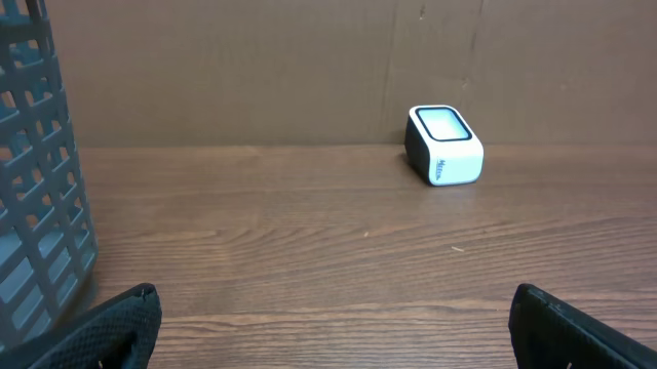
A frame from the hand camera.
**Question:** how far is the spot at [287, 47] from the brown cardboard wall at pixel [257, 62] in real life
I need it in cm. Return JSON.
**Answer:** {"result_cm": 5.7}

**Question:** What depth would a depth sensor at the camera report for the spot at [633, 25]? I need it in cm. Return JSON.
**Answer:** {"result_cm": 57.3}

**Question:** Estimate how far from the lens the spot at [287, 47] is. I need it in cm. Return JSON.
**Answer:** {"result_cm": 55.1}

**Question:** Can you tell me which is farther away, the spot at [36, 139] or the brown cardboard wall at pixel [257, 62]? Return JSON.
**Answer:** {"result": "brown cardboard wall at pixel [257, 62]"}

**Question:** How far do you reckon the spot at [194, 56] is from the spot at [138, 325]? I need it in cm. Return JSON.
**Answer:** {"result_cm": 55.3}

